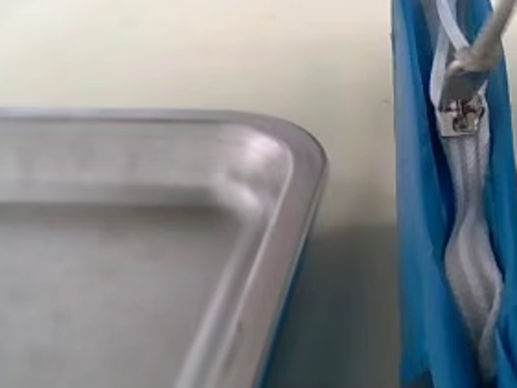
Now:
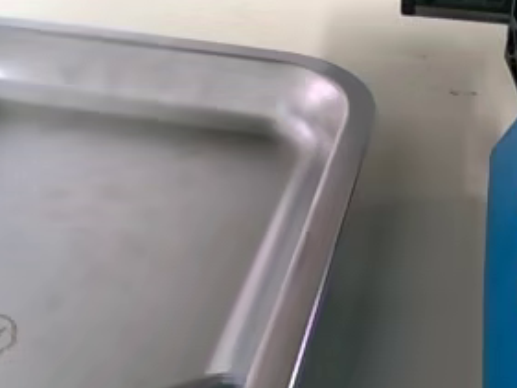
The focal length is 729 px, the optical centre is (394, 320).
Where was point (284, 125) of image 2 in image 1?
[224, 193]
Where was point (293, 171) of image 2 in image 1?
[236, 245]
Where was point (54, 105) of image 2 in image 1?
out of view
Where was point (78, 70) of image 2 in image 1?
out of view
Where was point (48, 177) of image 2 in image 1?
out of view
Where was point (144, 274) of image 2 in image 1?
out of view
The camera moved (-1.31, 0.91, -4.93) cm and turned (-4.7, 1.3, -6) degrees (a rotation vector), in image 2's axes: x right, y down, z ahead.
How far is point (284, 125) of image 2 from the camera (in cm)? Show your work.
Match in image 1: (224, 193)
Lens distortion: small
Without the rotation = (224, 193) rotated by (4.7, -1.3, 6) degrees = (221, 111)
Disparity in x = 221 - 284 = -63 px
Pixels from centre = 221 - 394 = -173 px
Depth = (focal length · move right - pixels from centre · move ahead) / disparity = (729 · (-1.31) - (-173) · (-4.93)) / (-63) = (-954.99 - 852.89) / (-63) = -1807.88 / (-63) = 28.7 cm
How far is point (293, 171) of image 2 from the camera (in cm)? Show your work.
Match in image 1: (236, 245)
Lens distortion: small
Without the rotation = (236, 245) rotated by (4.7, -1.3, 6) degrees = (229, 166)
Disparity in x = 229 - 293 = -64 px
Pixels from centre = 229 - 394 = -165 px
Depth = (focal length · move right - pixels from centre · move ahead) / disparity = (729 · (-1.31) - (-165) · (-4.93)) / (-64) = (-954.99 - 813.45) / (-64) = -1768.44 / (-64) = 27.6 cm
